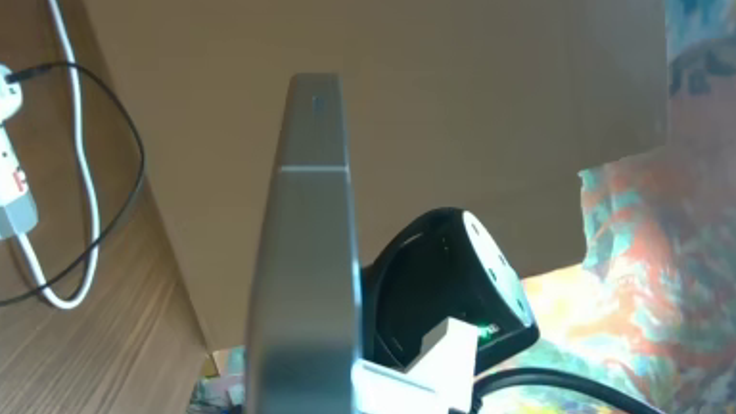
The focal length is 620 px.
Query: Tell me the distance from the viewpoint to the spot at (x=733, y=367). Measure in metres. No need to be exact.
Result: 2.67
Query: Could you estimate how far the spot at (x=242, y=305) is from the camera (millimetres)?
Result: 1006
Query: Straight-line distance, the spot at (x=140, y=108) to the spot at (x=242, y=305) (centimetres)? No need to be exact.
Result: 35
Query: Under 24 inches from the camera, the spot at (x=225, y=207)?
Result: no
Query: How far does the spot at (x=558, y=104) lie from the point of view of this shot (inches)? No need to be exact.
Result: 36
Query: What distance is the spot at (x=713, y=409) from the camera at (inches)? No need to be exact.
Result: 108
